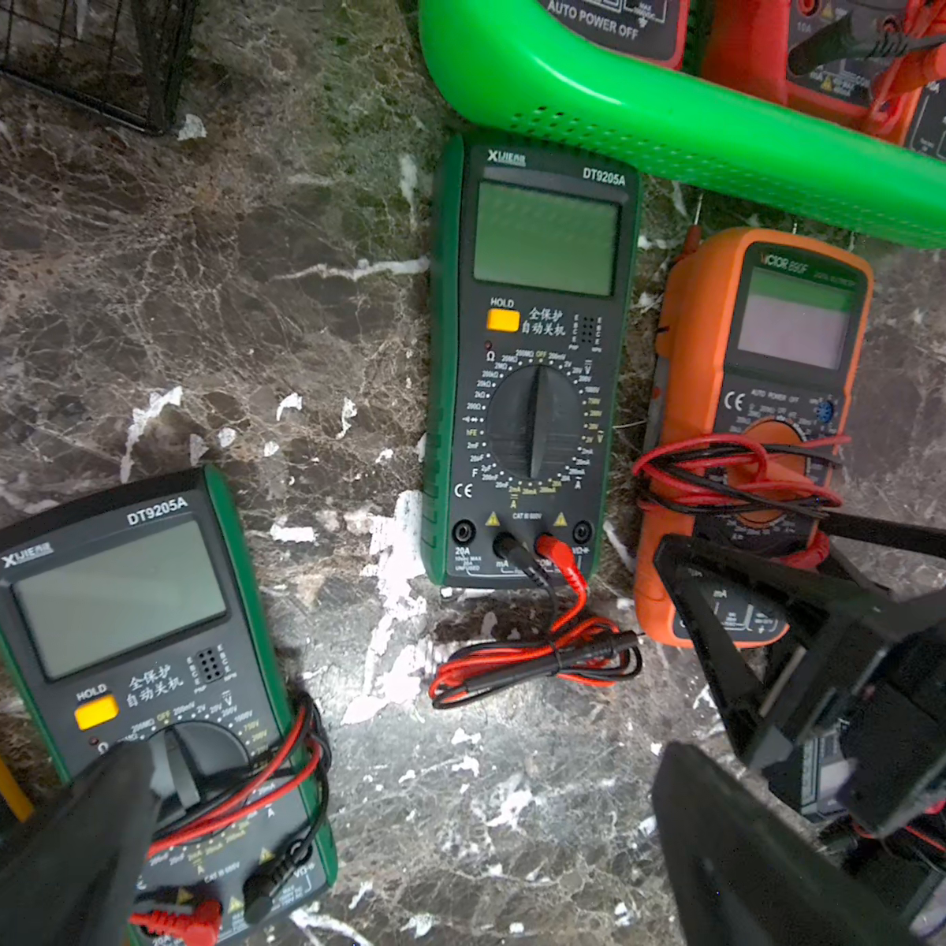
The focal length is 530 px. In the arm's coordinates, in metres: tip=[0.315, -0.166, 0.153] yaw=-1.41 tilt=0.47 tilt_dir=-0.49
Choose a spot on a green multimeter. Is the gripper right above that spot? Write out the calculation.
Green multimeter: at (532, 368)
Spot straight below the gripper: (306, 563)
Error right in the picture ≈ 0.089 m
Error up in the picture ≈ 0.077 m
Picture right, in the arm's axes = (cos(yaw), sin(yaw)) = (cos(-1.41), sin(-1.41)) = (0.160, -0.987)
Picture up, in the arm's axes = (-sin(yaw), cos(yaw)) = (0.987, 0.160)
Move = error right * picture right + error up * picture up = 0.089 * (0.160, -0.987) + 0.077 * (0.987, 0.160) = (0.090, -0.076) m
Goal = tip + move = (0.315, -0.166) + (0.090, -0.076) = (0.405, -0.242) m
Length of the move = sqrt(0.090^2 + (-0.076)^2) = 0.118 m
Lined up (within 0.02 m)? 0.118 >= 0.02, so no
